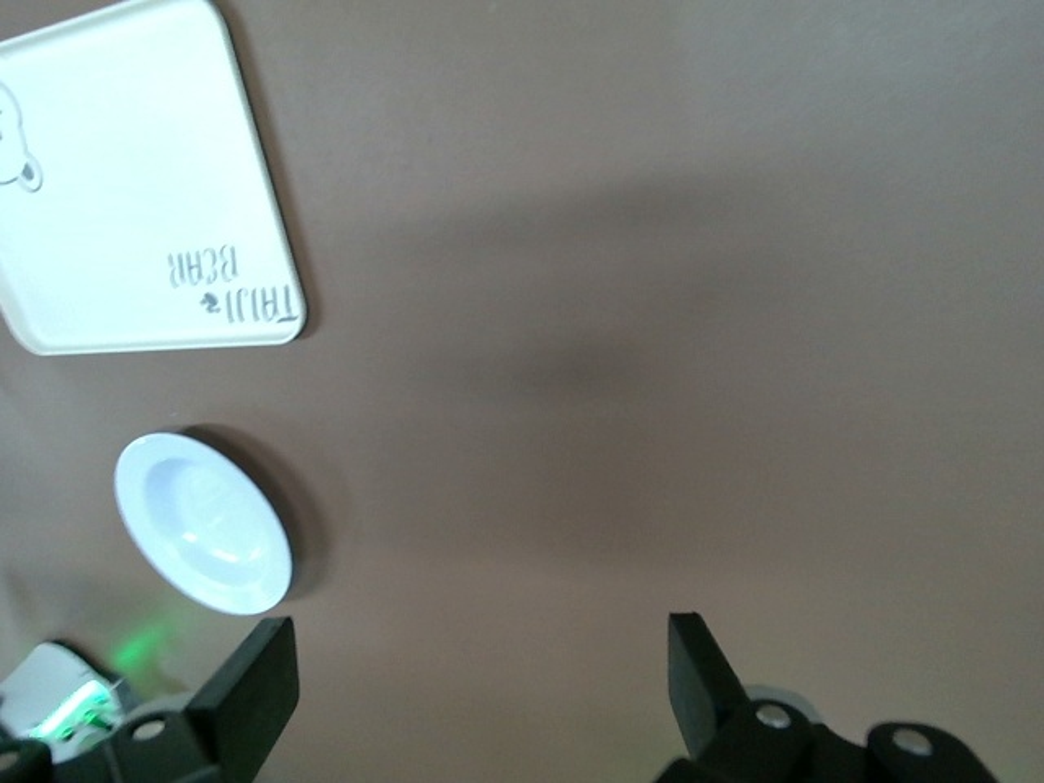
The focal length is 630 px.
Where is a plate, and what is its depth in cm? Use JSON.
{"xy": [201, 521], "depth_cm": 68.4}
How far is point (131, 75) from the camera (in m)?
0.490
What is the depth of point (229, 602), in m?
0.683
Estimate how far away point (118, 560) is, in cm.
79.3
